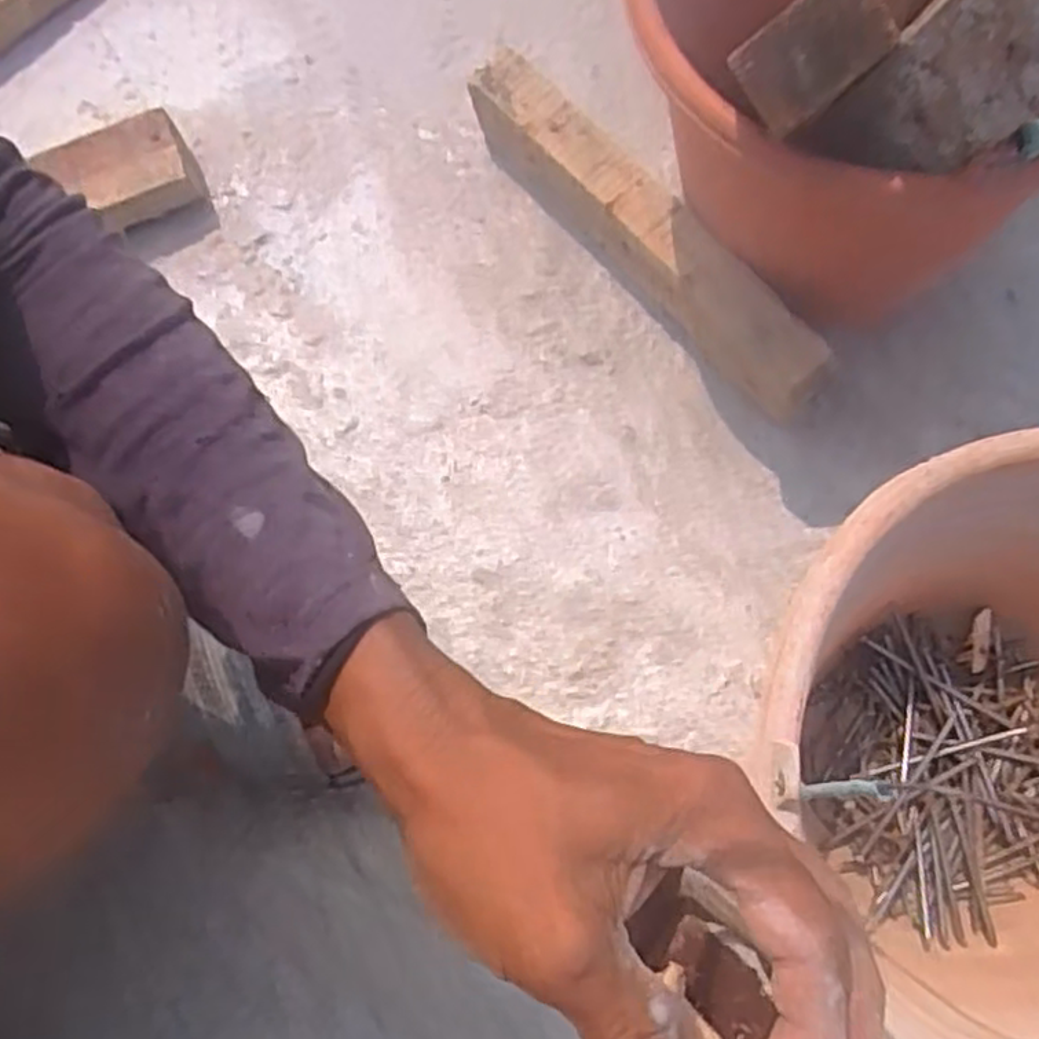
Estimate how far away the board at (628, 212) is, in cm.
57.1
